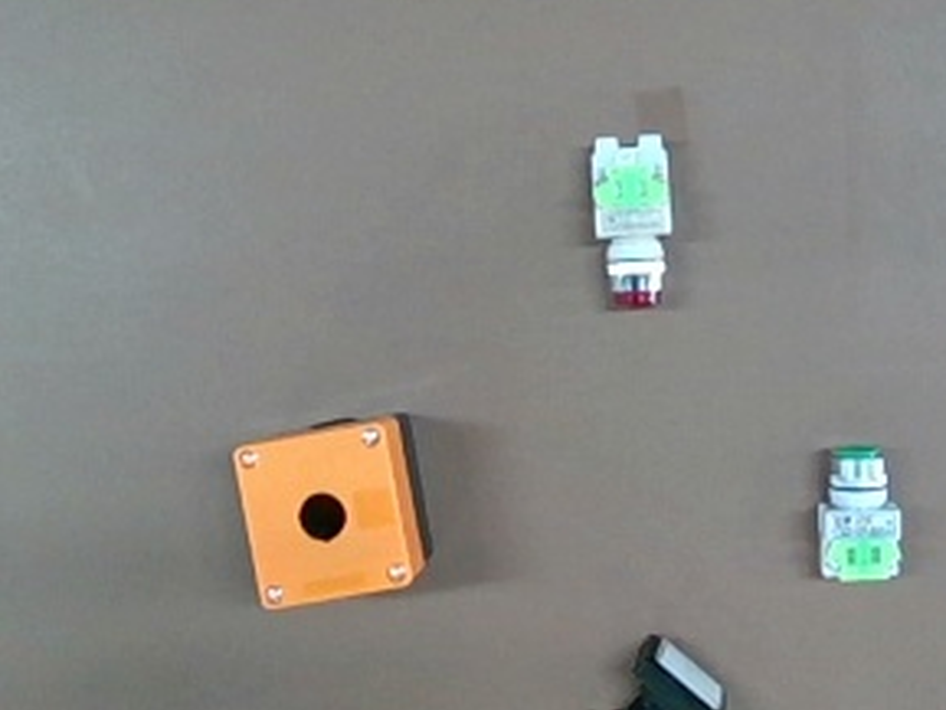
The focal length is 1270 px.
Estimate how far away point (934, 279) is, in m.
0.639
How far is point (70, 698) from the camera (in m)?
0.647
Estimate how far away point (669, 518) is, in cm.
64.3
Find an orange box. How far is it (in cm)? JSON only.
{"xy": [335, 505], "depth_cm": 58.6}
